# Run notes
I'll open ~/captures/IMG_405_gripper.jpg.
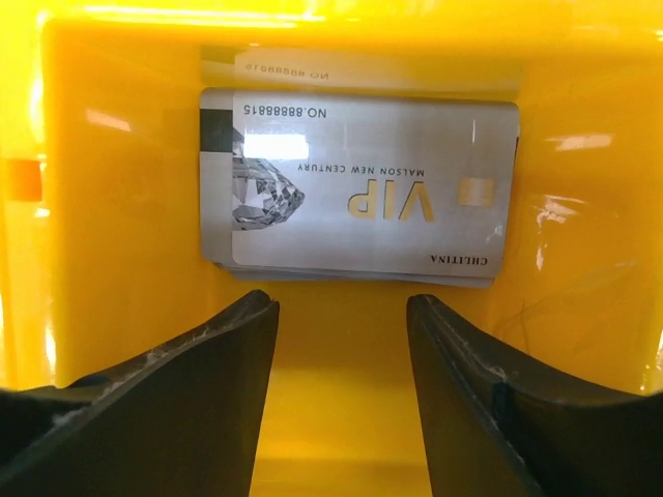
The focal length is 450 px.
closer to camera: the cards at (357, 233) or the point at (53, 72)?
The point at (53, 72).
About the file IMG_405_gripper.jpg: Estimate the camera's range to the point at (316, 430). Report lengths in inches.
Approximately 6.7 inches.
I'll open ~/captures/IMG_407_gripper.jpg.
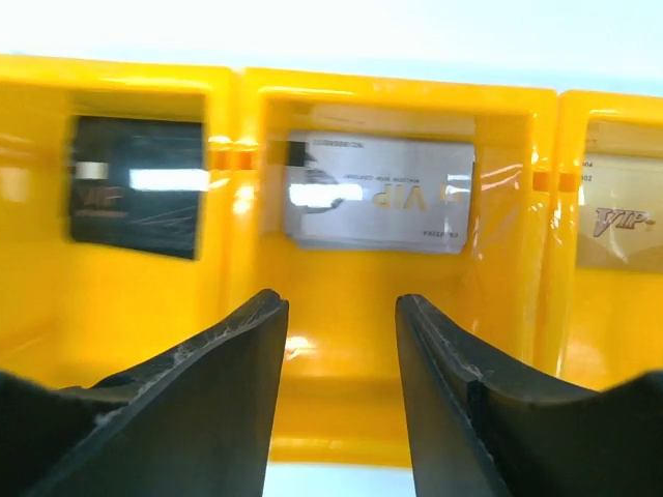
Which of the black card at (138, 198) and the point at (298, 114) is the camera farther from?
The black card at (138, 198).
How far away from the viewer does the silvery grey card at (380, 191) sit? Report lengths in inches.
Approximately 9.1 inches.
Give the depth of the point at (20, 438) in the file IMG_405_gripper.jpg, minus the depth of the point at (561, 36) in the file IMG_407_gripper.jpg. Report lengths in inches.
-7.5 inches.
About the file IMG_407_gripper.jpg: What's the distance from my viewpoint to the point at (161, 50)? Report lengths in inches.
Approximately 9.4 inches.
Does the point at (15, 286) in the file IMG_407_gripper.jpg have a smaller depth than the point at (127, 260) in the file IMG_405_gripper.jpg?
No.
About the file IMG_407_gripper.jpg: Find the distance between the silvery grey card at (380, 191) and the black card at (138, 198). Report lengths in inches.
Approximately 4.9 inches.
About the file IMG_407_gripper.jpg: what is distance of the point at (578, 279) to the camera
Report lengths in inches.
Approximately 9.5 inches.
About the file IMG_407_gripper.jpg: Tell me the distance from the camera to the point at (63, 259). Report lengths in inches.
Approximately 9.5 inches.
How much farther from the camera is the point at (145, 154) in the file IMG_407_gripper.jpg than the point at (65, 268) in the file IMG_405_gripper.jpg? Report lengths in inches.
5.5 inches.
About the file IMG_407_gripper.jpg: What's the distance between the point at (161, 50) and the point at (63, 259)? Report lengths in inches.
Approximately 4.8 inches.
